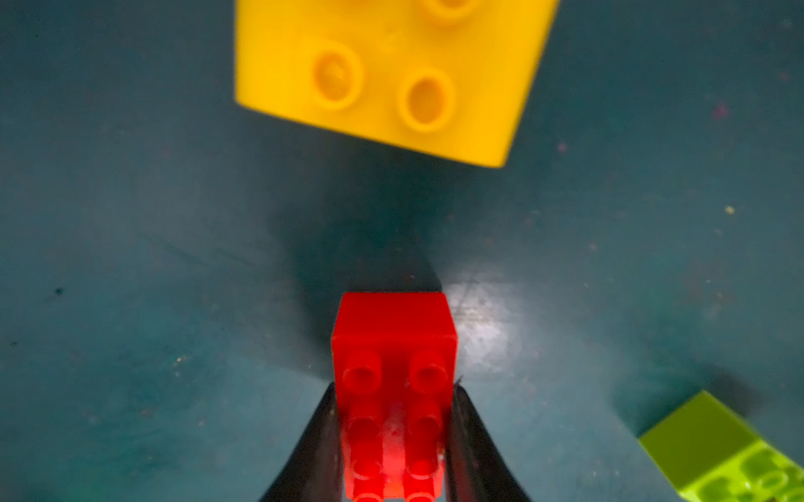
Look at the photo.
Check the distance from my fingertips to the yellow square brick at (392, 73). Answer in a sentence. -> The Euclidean distance from the gripper fingertips to the yellow square brick at (392, 73) is 0.091 m.
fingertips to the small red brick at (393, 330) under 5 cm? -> yes
